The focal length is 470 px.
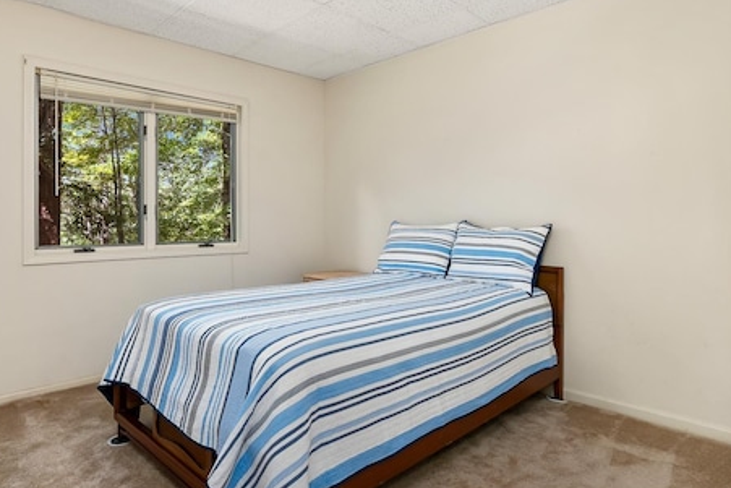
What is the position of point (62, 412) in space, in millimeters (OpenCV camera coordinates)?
(-1693, 943, 2783)

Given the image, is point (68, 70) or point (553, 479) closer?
point (553, 479)

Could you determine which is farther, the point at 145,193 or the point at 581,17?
the point at 145,193

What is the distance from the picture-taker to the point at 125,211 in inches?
137

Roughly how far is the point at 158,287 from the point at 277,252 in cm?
101

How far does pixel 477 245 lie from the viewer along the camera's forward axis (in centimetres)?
295

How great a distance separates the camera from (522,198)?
3003 mm

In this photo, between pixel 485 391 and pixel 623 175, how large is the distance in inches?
56.3

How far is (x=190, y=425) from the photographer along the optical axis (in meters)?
1.78

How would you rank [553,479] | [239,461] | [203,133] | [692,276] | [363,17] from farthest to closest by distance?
[203,133] → [363,17] → [692,276] → [553,479] → [239,461]

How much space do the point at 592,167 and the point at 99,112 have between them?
128 inches

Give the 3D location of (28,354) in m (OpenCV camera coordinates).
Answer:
(-2.05, 0.67, 3.03)

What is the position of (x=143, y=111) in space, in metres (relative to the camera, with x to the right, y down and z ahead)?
(-1.59, -0.96, 3.45)

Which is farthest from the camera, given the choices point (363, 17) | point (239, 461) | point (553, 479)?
point (363, 17)

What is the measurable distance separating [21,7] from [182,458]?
9.23 feet

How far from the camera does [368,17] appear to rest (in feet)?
9.90

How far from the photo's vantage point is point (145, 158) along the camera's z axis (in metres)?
3.50

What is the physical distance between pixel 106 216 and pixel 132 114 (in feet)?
2.48

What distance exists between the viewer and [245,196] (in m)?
3.94

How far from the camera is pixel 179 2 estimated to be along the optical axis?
9.42 feet

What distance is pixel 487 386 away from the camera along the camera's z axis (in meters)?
2.20

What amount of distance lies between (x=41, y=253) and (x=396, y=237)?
2296mm

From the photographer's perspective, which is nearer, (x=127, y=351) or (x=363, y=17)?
(x=127, y=351)
